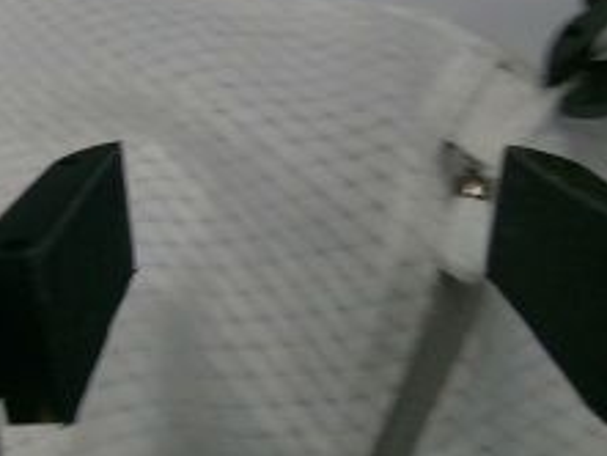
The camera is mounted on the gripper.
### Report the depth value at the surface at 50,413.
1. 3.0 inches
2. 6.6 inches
1.

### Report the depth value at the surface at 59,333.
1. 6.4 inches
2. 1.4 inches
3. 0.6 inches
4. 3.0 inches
4.

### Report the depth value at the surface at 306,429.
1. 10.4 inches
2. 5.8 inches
2.

